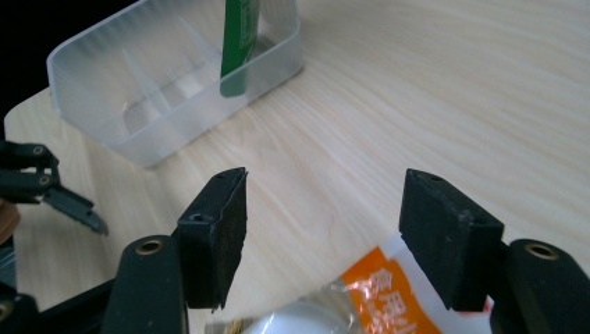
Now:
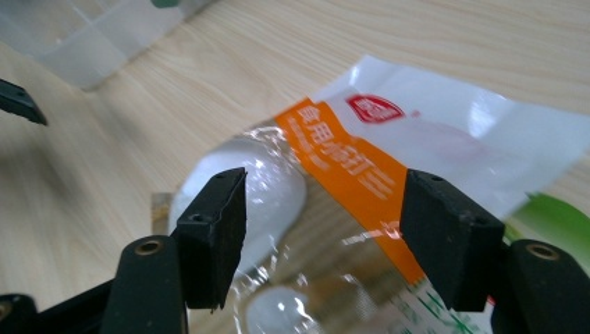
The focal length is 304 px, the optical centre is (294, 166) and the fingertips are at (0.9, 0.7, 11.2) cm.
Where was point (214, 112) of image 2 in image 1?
[273, 227]
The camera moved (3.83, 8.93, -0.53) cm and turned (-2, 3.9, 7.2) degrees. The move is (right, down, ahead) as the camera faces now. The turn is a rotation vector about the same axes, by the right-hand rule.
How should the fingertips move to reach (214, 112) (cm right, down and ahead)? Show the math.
Same point in image 1: (273, 227)
Lens distortion: small
With the camera's turn undone = (273, 227) rotated by (2, -3.9, -7.2) degrees = (260, 220)
Parallax in y = 220 - 112 = 108 px
Pixels from centre = 220 - 166 = 54 px
Depth = (focal length × move down - pixels from centre × move ahead) / parallax = (304 × 8.93 - 54 × (-0.53)) / 108 = (2714.72 - (-28.62)) / 108 = 2743.34 / 108 = 25.4 cm
Right of the camera = (x - centre x) × depth / focal length = (214 - 294) × 25.4 / 304 = -6.7 cm
Down from the camera = (y - centre y) × depth / focal length = (112 - 166) × 25.4 / 304 = -4.5 cm
Offset = (right, down, depth) - fingertips = (-6.7, -4.5, 25.4) - (0.9, 0.7, 11.2) = (-7.6, -5.2, 14.2) cm
Between the fingers? no
